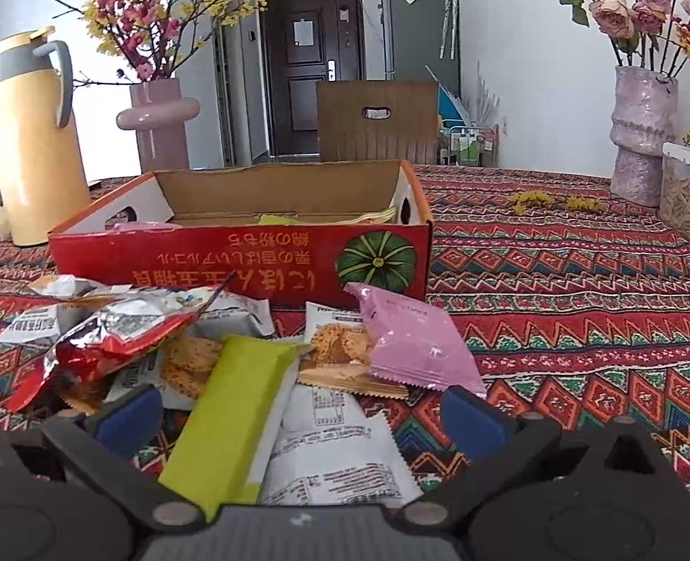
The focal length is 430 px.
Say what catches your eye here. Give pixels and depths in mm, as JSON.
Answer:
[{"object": "pink packet", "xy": [416, 345], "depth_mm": 230}, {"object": "green bar", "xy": [239, 413], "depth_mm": 179}, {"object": "red box", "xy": [244, 258], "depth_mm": 310}, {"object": "red foil packet", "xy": [113, 339], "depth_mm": 174}]

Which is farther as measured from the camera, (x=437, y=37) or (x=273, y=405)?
(x=437, y=37)

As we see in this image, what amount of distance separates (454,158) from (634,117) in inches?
60.51

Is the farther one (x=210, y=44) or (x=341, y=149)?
(x=210, y=44)

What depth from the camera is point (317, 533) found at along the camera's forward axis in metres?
0.05

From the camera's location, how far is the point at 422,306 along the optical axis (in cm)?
27.6

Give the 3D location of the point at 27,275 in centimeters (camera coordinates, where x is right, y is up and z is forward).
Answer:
(-36.9, 0.8, 39.8)

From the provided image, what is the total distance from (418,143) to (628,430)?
4.319ft

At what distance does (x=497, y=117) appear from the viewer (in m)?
1.99

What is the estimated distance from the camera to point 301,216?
52.3 centimetres

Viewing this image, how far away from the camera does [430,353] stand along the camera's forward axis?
231 mm

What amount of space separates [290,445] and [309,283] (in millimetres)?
151

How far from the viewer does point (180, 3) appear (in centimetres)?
58.2

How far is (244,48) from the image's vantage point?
3730 mm

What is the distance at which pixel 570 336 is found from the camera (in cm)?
28.5

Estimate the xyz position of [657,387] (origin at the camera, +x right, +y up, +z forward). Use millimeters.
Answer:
(215, -70, 225)

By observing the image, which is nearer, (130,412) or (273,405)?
(130,412)

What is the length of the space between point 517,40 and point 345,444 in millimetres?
1931
